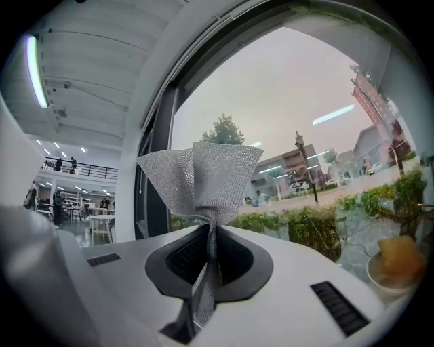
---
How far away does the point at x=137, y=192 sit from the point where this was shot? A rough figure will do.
~110 centimeters

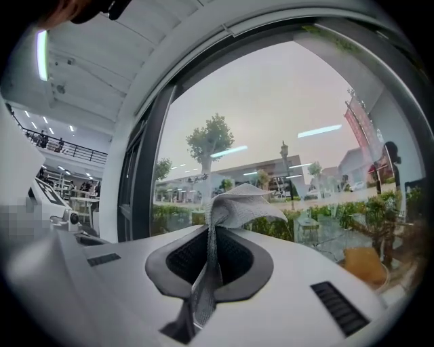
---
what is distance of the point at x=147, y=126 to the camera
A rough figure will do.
~68 centimeters

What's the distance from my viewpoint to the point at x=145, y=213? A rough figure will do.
~59 centimeters

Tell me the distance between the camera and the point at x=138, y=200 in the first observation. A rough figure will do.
~107 centimeters

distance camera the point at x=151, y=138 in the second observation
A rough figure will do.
~70 centimeters

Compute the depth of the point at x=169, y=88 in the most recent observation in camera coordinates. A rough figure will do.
~87 centimeters

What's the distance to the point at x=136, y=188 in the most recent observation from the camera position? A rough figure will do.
~57 centimeters

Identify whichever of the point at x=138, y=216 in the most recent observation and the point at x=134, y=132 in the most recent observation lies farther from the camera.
The point at x=134, y=132 in the most recent observation

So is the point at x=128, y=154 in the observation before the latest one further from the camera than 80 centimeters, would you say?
Yes

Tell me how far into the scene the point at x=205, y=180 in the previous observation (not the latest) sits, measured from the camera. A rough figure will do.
~10 centimeters

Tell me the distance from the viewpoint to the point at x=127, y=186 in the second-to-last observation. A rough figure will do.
~108 centimeters

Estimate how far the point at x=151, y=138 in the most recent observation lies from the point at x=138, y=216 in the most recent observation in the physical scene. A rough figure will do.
~58 centimeters

